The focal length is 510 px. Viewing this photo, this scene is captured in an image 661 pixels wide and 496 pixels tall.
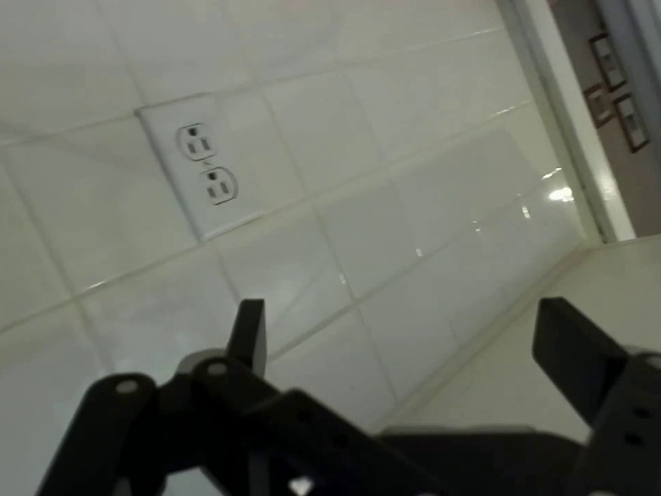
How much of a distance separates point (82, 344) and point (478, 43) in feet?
2.080

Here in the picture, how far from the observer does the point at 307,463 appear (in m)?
0.081

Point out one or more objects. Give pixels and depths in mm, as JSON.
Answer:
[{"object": "outlet", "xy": [200, 168], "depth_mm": 440}]

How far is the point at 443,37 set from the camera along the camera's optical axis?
66.8cm

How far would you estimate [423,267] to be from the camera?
591mm

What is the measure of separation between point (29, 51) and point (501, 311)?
1.915 feet

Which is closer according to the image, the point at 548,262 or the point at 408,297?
the point at 408,297

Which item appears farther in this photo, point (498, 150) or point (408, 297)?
point (498, 150)

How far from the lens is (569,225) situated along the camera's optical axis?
2.601 feet

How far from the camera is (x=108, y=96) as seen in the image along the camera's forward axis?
40.4 cm

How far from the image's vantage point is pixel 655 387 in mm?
107

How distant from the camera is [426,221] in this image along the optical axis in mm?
604

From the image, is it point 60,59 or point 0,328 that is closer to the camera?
point 0,328

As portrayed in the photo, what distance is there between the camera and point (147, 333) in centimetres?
39.4

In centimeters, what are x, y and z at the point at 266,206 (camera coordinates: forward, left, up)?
(47.5, 6.0, 3.9)

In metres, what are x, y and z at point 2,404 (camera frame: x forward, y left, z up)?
(0.332, 0.222, -0.106)

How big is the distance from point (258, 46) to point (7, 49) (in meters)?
0.220

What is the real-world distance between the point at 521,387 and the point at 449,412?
76mm
